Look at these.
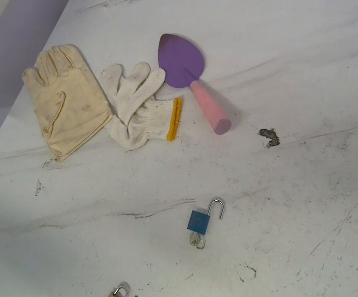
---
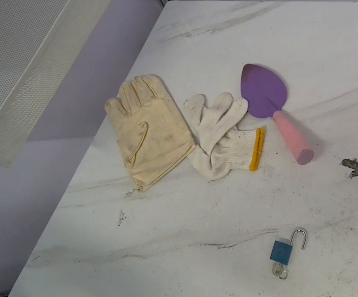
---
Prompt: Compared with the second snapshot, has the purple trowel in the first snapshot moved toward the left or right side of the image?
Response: left

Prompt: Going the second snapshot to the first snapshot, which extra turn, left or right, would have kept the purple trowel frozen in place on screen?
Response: left

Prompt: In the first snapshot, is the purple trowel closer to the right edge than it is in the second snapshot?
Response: no

